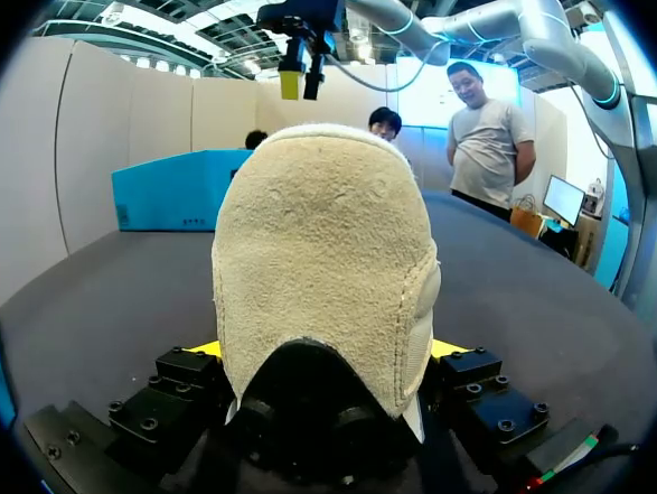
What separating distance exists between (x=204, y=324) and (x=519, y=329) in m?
0.257

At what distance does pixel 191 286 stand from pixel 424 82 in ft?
6.886

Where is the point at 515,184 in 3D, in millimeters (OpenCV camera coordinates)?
(909, -306, 858)

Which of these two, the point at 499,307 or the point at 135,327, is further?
the point at 499,307

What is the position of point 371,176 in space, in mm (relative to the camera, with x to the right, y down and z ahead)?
(11, -18, 58)

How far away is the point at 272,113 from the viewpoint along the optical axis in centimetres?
232.0

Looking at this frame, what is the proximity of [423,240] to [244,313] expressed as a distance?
0.054 m

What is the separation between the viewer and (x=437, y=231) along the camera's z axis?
391 millimetres

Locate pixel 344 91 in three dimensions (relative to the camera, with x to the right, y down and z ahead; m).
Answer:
(0.151, -1.533, 1.970)

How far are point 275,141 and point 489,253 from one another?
347mm

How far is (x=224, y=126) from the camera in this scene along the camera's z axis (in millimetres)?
2161

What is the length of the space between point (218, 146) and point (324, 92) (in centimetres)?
124.6

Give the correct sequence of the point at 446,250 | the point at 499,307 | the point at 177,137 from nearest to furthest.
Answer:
1. the point at 499,307
2. the point at 446,250
3. the point at 177,137

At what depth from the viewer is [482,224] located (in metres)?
0.446

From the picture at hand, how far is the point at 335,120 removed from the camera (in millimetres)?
2096

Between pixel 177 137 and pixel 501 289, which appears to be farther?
pixel 177 137

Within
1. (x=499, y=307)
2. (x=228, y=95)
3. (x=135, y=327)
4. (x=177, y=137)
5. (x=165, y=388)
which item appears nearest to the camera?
(x=165, y=388)

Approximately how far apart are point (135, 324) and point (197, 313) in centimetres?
6.2

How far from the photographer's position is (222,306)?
0.213 feet

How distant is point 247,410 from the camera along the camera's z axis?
0.158 feet

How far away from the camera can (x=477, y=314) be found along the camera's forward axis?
0.169 meters

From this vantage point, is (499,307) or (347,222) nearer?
(347,222)

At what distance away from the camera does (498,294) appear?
19.5 cm
